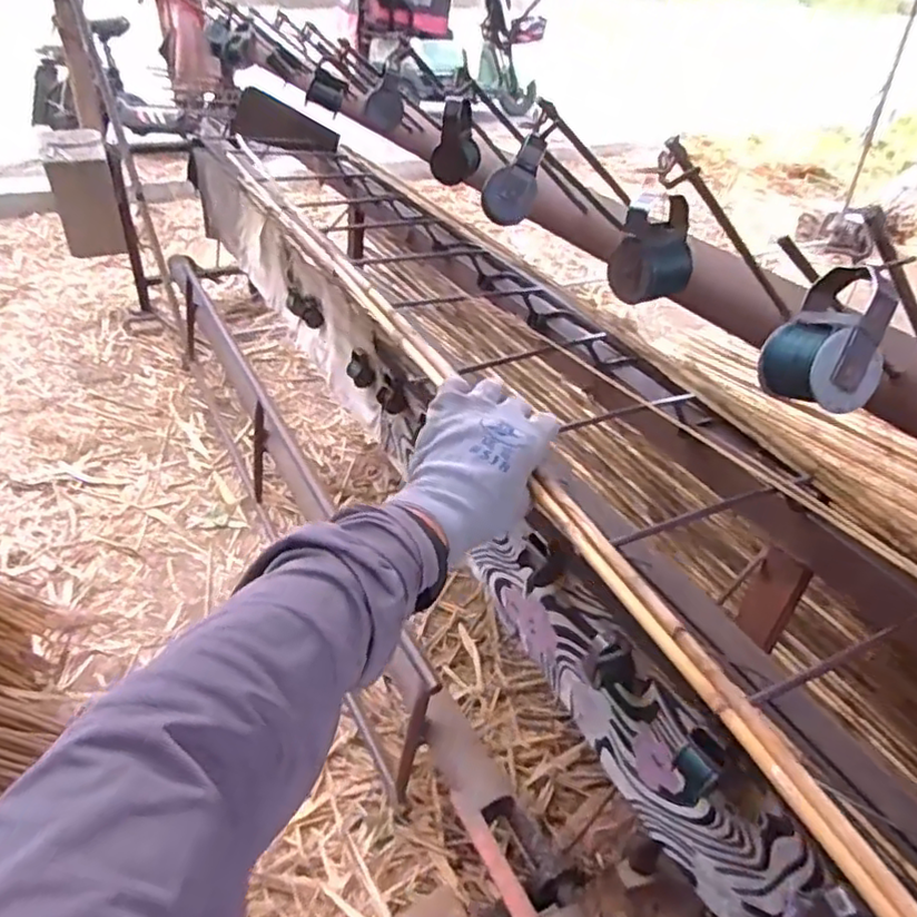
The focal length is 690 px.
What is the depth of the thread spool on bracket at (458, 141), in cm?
72.9
